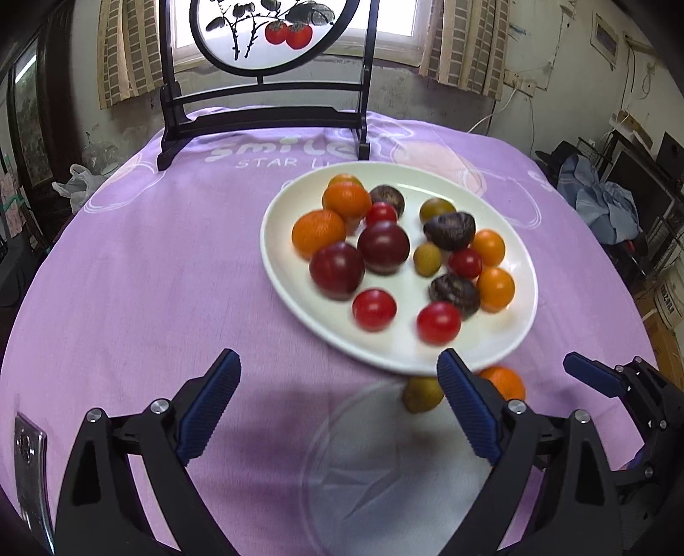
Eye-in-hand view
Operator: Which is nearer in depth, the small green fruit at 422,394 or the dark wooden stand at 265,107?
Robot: small green fruit
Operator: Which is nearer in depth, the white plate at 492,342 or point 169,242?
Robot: white plate at 492,342
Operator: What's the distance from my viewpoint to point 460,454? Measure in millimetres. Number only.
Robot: 136
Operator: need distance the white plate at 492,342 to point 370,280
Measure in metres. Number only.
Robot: 0.111
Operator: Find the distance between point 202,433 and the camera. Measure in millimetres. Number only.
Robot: 70
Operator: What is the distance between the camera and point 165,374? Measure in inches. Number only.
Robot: 6.1
